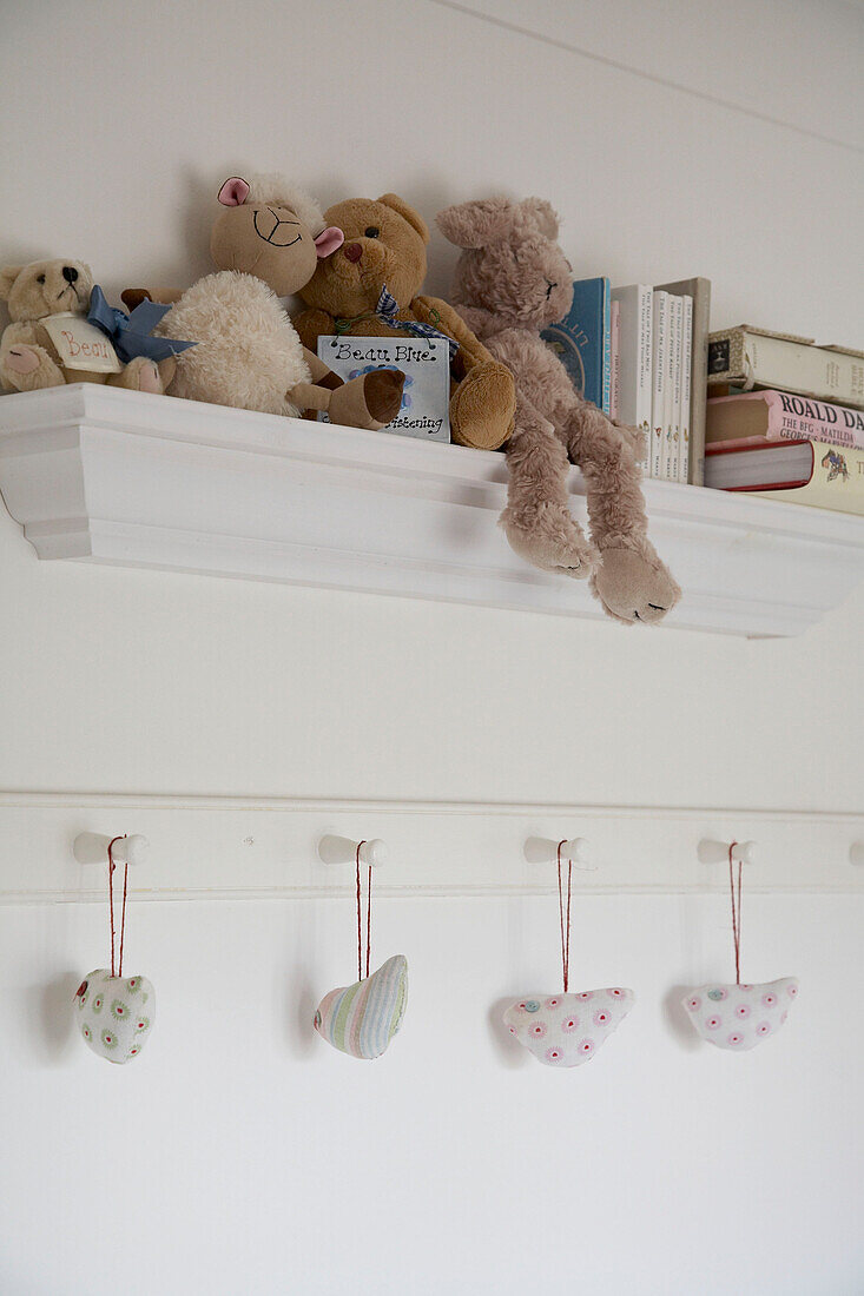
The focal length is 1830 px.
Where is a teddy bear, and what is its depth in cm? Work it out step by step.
Position in the image: (553, 415)
Edge pixels: (482, 202), (627, 621)
Size in the image = √((627 - 482)² + (621 - 202)²) = 443 px
Physical size ≈ 36.7 cm
Depth = focal length × physical size / size in the image = 1830 × 36.7 / 443 = 151.6 cm
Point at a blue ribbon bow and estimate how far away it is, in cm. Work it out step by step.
Position in the image: (132, 328)
Edge pixels: (90, 306), (184, 350)
Size in the image = √((184 - 90)² + (350 - 306)²) = 104 px
Physical size ≈ 7.7 cm
Depth = focal length × physical size / size in the image = 1830 × 7.7 / 104 = 135.5 cm
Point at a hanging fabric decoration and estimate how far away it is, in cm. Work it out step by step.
Position in the image: (114, 996)
Edge pixels: (114, 838), (114, 1060)
Size in the image = 1060 - 838 = 222 px
Physical size ≈ 16.6 cm
Depth = focal length × physical size / size in the image = 1830 × 16.6 / 222 = 136.8 cm
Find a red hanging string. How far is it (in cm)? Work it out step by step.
Position in the image: (565, 916)
Edge pixels: (565, 839), (566, 993)
Size in the image = √((566 - 565)² + (993 - 839)²) = 154 px
Physical size ≈ 14.0 cm
Depth = focal length × physical size / size in the image = 1830 × 14.0 / 154 = 166.4 cm
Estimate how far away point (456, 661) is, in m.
1.63
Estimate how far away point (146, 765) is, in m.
1.47
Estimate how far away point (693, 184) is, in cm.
182.9
